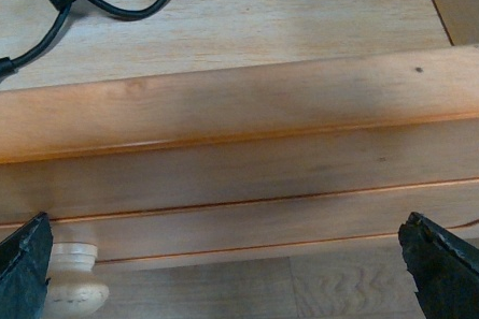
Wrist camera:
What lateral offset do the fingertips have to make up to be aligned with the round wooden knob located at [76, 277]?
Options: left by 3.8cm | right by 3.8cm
left by 3.8cm
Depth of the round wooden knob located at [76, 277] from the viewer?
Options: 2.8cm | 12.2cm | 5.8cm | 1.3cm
12.2cm
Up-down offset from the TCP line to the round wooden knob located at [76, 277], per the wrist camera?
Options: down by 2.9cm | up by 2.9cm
down by 2.9cm
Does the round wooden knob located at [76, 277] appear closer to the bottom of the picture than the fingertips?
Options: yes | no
yes
